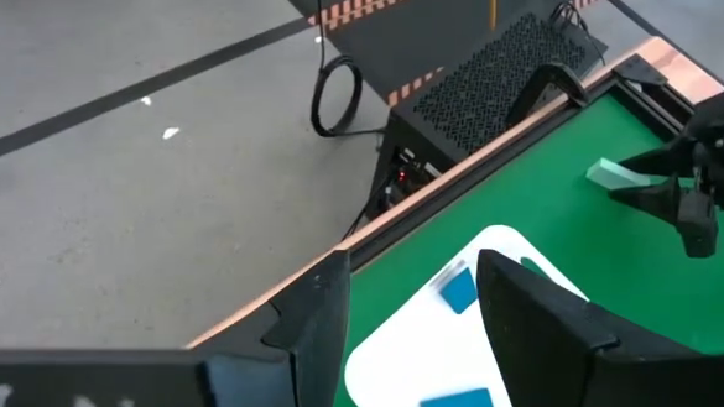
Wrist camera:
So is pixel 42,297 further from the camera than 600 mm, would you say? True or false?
True
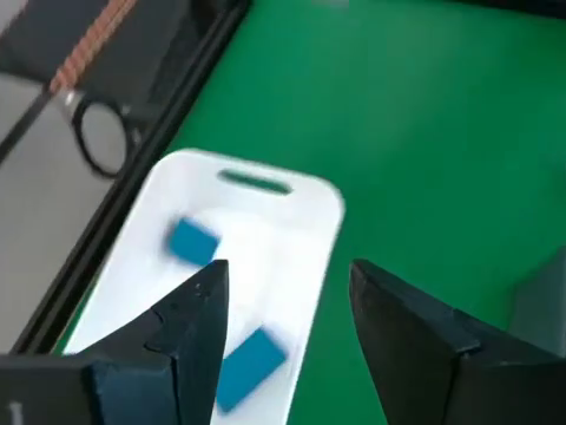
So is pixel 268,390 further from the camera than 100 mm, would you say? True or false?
True
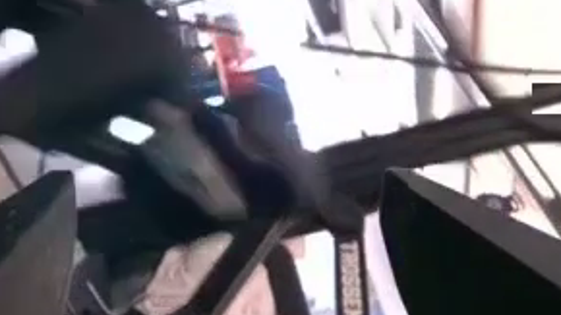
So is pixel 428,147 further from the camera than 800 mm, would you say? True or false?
False
